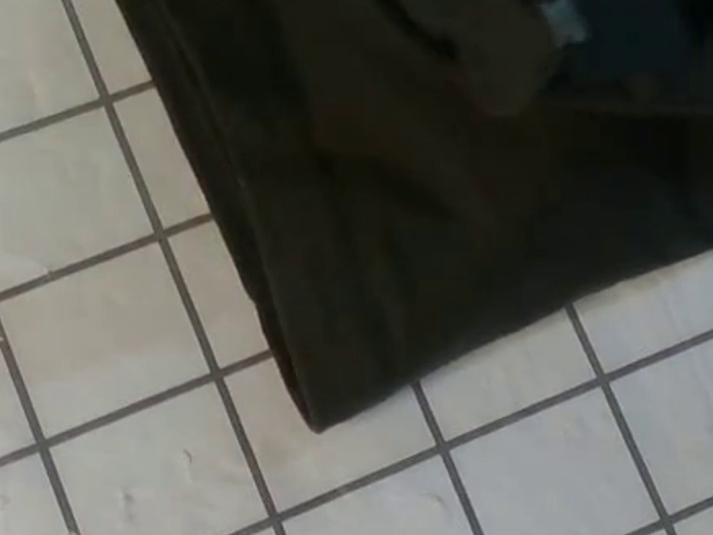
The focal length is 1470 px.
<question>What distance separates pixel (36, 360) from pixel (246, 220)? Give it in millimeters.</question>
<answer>65 millimetres</answer>
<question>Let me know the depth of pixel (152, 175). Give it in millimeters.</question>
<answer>390 millimetres</answer>
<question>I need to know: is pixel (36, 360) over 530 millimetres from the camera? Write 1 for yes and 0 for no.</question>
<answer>0</answer>
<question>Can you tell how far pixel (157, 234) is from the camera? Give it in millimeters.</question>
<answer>387 millimetres</answer>
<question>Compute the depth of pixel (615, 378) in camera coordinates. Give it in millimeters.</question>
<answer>400 millimetres</answer>
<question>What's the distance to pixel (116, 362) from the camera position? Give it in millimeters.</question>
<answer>379 millimetres</answer>
